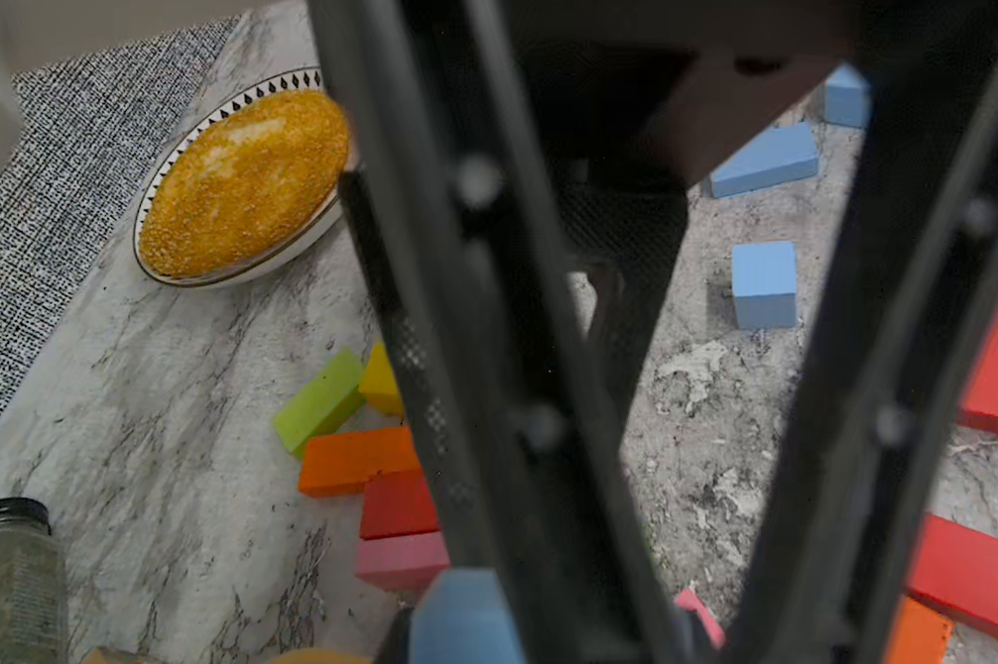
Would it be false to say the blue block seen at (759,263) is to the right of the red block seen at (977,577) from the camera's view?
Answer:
yes
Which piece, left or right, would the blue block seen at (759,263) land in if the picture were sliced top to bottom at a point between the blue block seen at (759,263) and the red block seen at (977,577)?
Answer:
left
